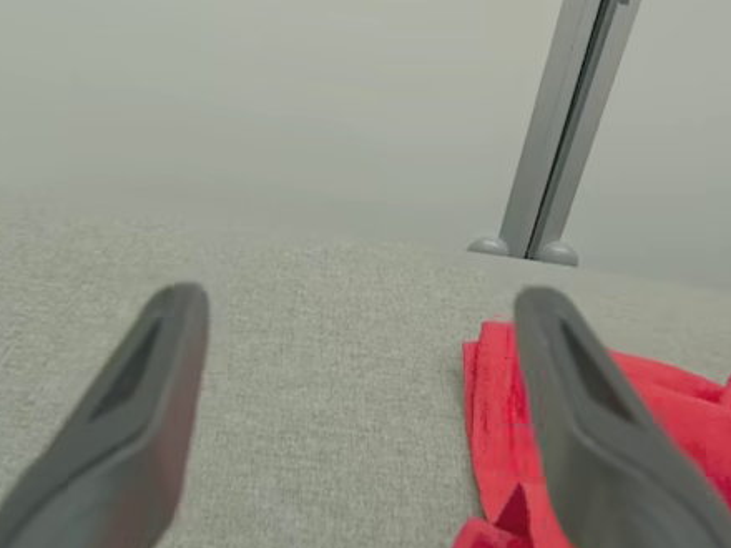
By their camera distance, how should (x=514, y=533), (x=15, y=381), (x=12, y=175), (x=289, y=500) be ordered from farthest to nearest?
(x=12, y=175), (x=15, y=381), (x=289, y=500), (x=514, y=533)

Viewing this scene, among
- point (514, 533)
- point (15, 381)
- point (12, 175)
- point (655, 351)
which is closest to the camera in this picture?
point (514, 533)

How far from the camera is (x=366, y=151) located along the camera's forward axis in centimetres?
75.7

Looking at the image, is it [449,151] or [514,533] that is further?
[449,151]

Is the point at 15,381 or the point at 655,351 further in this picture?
the point at 655,351

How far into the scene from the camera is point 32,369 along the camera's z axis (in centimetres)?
31.1

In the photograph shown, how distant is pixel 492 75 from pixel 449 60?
1.62 inches

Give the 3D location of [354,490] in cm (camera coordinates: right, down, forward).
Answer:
(-0.4, 7.4, 27.9)

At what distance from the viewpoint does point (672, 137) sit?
74.6cm

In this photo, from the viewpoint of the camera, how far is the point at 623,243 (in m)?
0.805

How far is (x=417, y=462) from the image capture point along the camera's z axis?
29.5cm

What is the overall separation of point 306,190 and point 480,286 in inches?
14.94

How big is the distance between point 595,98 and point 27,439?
0.598m

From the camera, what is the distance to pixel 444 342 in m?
0.369

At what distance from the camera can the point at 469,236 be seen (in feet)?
2.602

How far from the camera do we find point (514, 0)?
0.683 m

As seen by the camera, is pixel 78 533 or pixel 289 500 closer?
pixel 78 533

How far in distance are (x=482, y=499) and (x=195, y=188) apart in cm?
56.9

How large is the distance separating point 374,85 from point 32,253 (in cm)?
40.0

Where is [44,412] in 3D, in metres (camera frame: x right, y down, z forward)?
(-0.114, 0.049, 0.291)

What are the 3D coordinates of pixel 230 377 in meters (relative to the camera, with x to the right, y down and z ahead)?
(-0.053, 0.041, 0.324)

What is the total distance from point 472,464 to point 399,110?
49.3 centimetres

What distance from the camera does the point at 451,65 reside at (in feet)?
2.341
